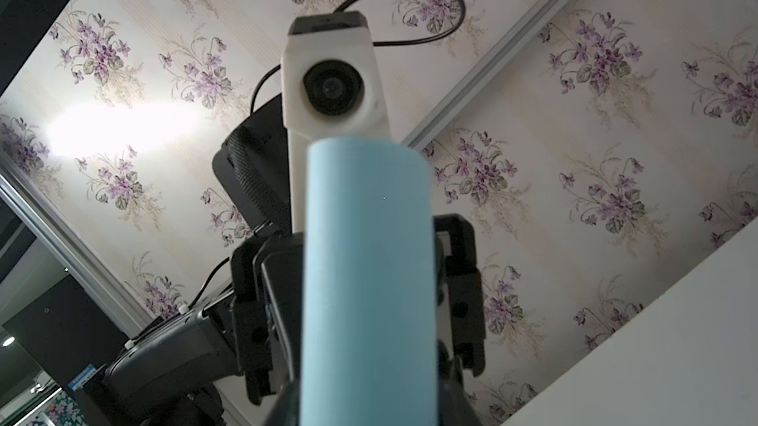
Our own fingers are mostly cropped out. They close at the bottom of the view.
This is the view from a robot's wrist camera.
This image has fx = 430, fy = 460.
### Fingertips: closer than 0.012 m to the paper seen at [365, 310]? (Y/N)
N.

